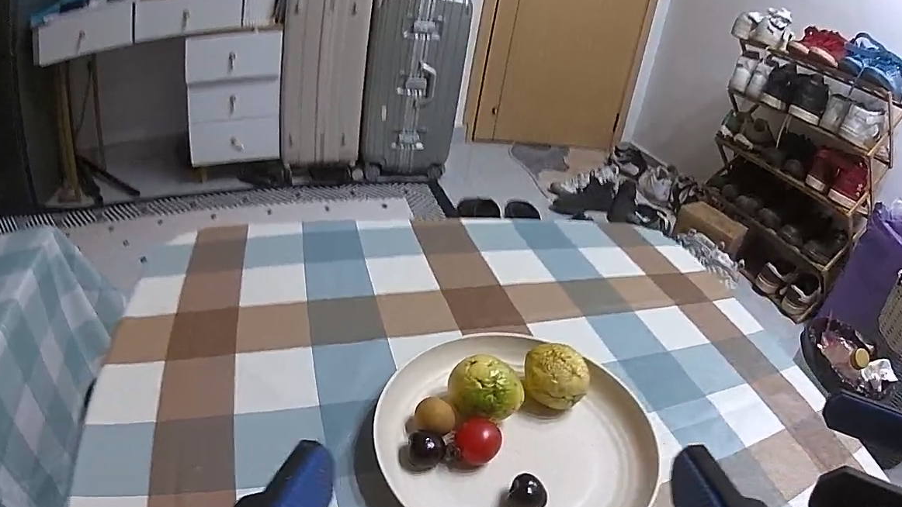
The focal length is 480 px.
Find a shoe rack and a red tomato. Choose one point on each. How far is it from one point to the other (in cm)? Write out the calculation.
Shoe rack: pixel (878, 157), depth ~ 125.0 cm
Red tomato: pixel (477, 437), depth ~ 30.8 cm
Gap in the image plane ~ 152.1 cm
Depth gap = 125.0 - 30.8 = 94.2 cm
Total distance = sqrt(gap in the image plane**2 + depth gap**2) = sqrt(152.1**2 + 94.2**2) = 178.9 cm
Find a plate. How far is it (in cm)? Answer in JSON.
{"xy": [593, 454], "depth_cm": 35.0}
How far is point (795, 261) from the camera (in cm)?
157.8
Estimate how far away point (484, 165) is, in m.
2.196
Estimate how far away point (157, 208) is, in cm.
139.5
